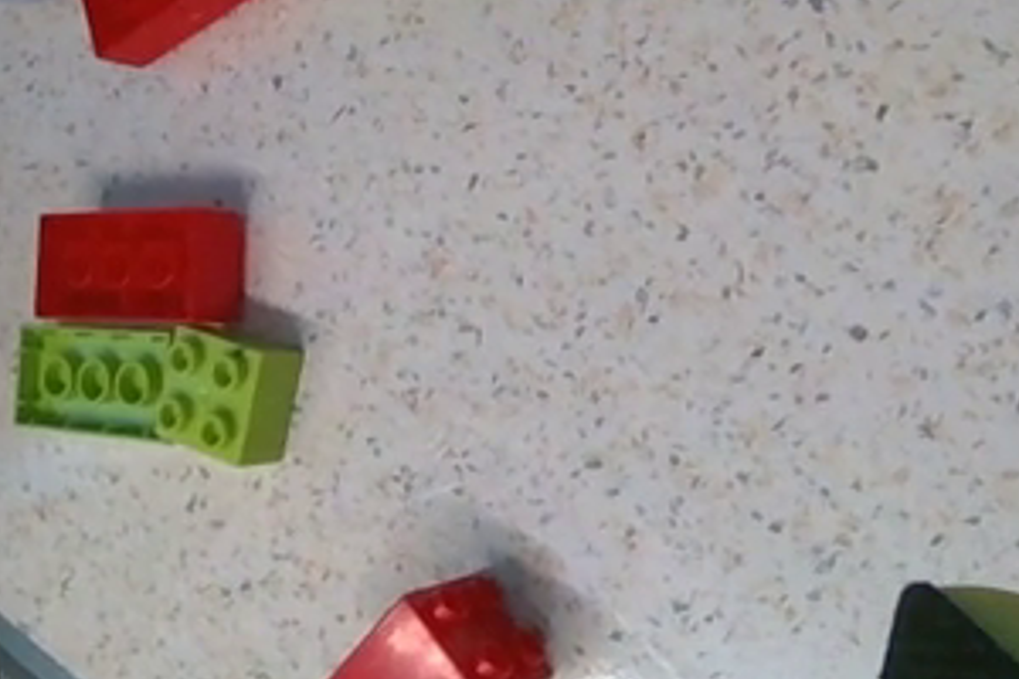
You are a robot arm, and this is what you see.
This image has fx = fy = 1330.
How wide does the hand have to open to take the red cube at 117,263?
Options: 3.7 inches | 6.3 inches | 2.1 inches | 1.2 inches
1.2 inches
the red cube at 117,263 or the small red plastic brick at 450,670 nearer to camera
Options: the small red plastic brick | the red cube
the small red plastic brick
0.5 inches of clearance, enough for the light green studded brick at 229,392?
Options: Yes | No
No
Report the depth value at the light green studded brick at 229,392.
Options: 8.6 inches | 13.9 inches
13.9 inches
